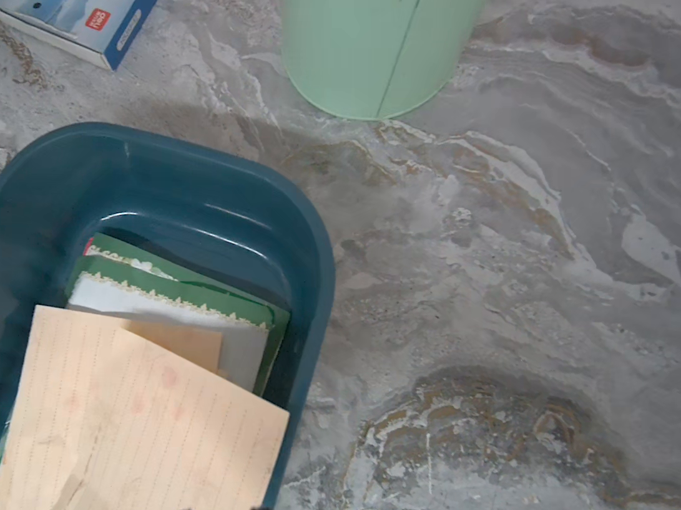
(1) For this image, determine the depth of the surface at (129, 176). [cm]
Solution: 20.8 centimetres or so.
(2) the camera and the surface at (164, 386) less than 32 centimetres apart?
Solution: yep
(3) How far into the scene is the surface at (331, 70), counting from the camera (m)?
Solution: The depth is 0.241 metres.
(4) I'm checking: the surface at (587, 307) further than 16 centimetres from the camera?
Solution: yep
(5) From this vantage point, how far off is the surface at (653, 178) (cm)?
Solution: That's 27.4 centimetres.
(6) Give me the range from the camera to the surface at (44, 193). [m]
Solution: 0.187 metres from the camera.
